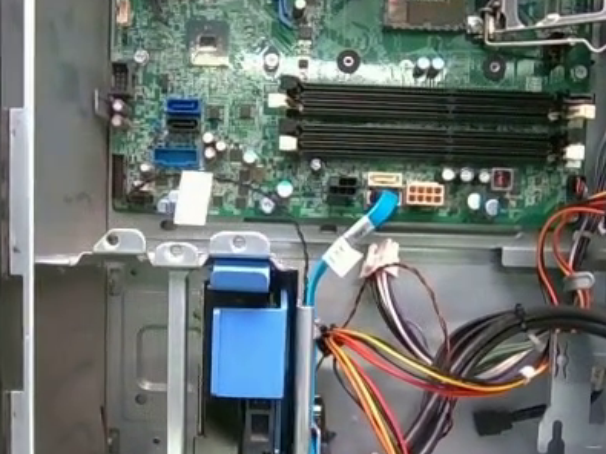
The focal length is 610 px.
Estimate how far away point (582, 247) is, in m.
0.298
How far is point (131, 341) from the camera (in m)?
0.331
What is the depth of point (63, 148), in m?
0.246
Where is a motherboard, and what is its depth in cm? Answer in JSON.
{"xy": [306, 59], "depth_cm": 30.8}
